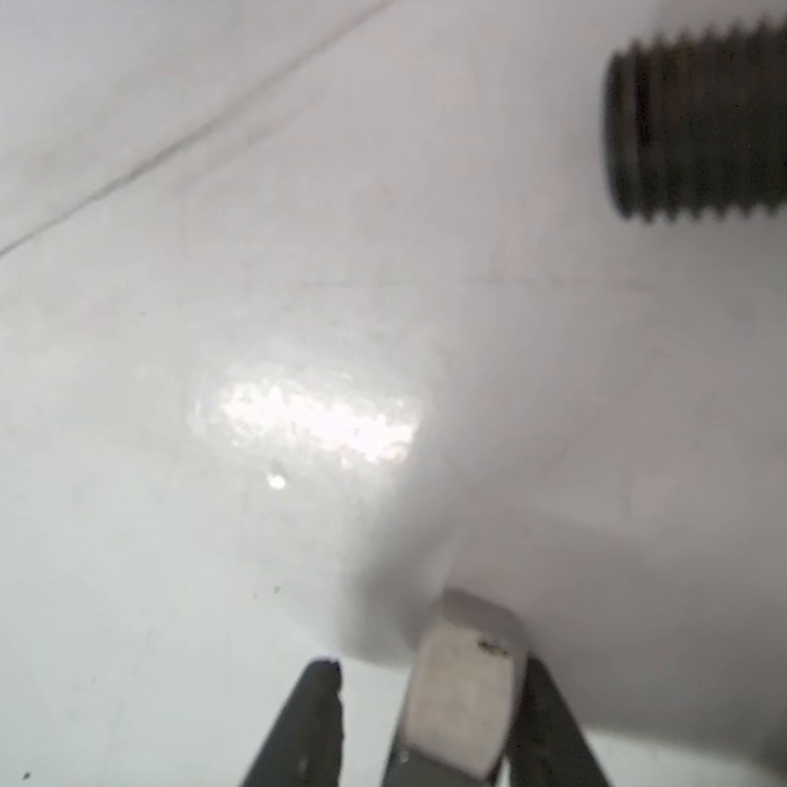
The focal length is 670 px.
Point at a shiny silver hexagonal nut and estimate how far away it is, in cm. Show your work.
Pixel: (472, 653)
Opposite edges: (402, 708), (508, 736)
Size in pixels = √((508 - 402)² + (736 - 708)²) = 110 px
Real size ≈ 1.4 cm
Depth = focal length · real size / size in pixels = 670 · 1.4 / 110 = 8.5 cm
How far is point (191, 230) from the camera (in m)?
0.085
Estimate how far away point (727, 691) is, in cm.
8.7
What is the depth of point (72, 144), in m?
0.085
